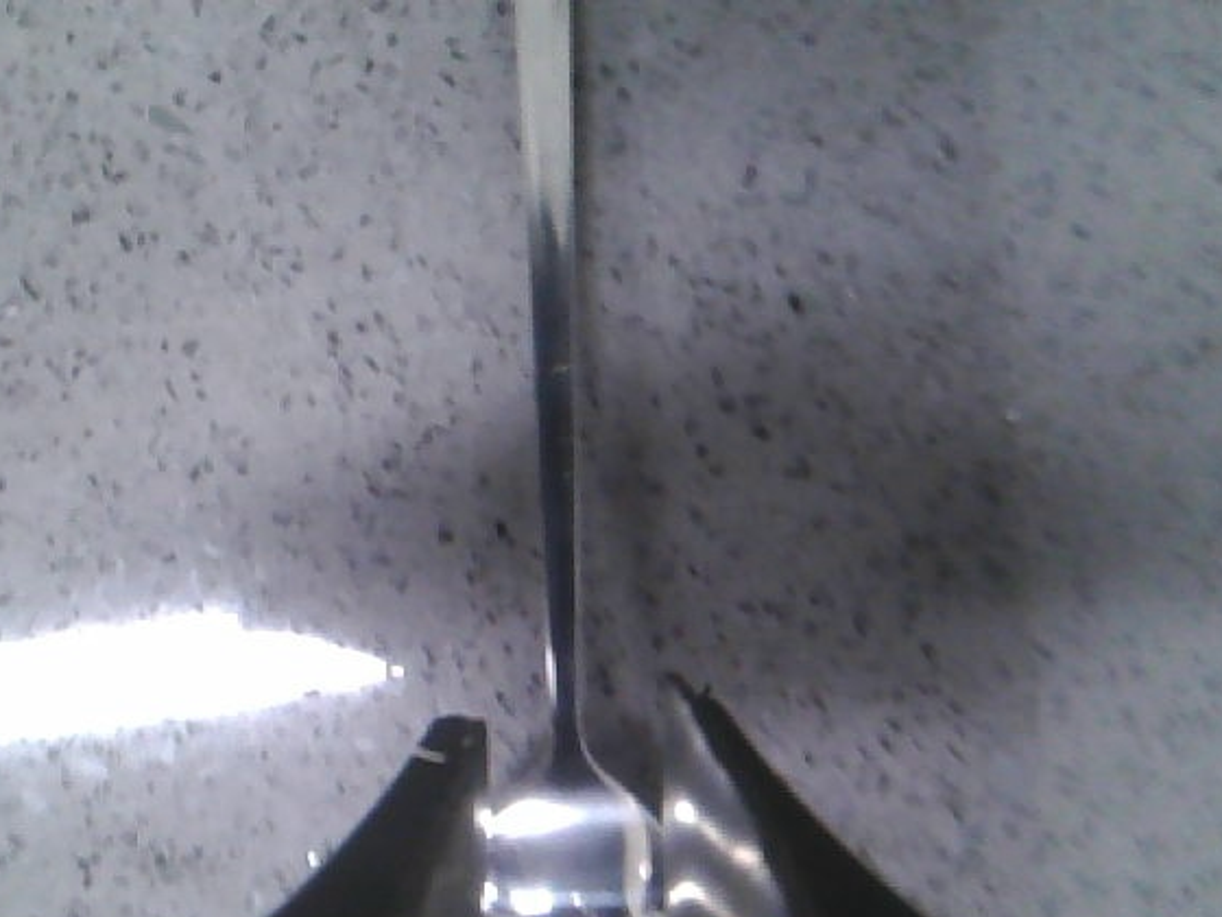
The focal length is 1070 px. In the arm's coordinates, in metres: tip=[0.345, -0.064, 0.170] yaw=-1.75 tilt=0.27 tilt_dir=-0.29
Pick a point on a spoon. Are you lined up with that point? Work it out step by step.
Spoon: pixel (572, 841)
Spot straight below the gripper: (575, 660)
Gap right in the picture ~ -0.001 m
Gap up in the picture ~ -0.029 m
Picture right, in the arm's axes = (cos(yaw), sin(yaw)) = (cos(-1.75), sin(-1.75)) = (-0.178, -0.984)
Picture up, in the arm's axes = (-sin(yaw), cos(yaw)) = (0.984, -0.178)
Move = gap right * picture right + gap up * picture up = -0.001 * (-0.178, -0.984) + (-0.029) * (0.984, -0.178) = (-0.028, 0.006) m
New position = tip + move = (0.345, -0.064) + (-0.028, 0.006) = (0.317, -0.058) m
Length of the move = sqrt((-0.028)**2 + 0.006**2) = 0.029 m
Lined up (within 0.02 m)? 0.029 >= 0.02, so no
